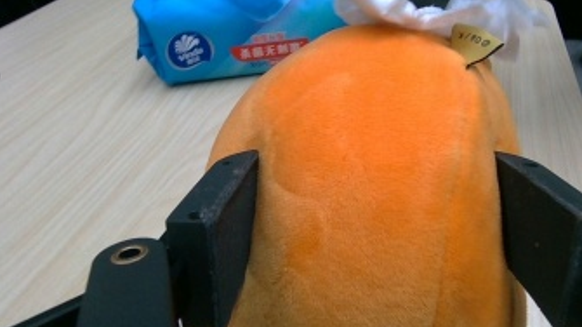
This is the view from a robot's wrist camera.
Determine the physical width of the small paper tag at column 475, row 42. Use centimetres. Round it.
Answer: 1 centimetre
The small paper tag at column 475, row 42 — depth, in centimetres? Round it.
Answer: 11 centimetres
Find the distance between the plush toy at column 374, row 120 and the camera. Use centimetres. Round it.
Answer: 8 centimetres
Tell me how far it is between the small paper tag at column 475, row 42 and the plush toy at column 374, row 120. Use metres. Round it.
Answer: 0.05 metres
